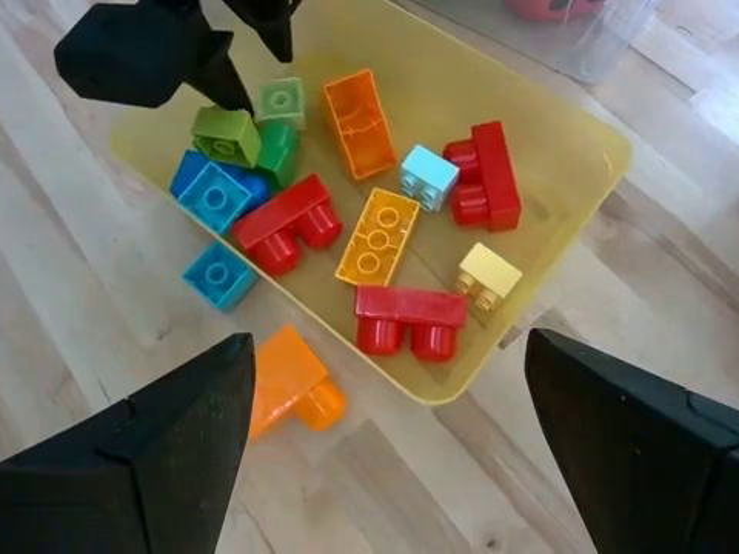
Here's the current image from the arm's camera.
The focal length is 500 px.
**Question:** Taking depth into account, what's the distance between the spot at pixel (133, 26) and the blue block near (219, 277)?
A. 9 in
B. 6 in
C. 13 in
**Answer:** B. 6 in

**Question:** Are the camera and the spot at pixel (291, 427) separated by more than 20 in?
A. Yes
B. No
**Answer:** B. No

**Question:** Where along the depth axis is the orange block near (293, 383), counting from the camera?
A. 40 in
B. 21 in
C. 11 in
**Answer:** C. 11 in

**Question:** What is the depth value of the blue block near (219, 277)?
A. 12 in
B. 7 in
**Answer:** A. 12 in

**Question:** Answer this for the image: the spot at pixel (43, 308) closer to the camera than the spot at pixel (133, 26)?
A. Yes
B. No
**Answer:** B. No

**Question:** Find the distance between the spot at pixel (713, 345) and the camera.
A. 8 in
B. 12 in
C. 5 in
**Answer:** B. 12 in

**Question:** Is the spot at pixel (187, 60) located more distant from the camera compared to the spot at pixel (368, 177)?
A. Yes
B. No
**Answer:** B. No

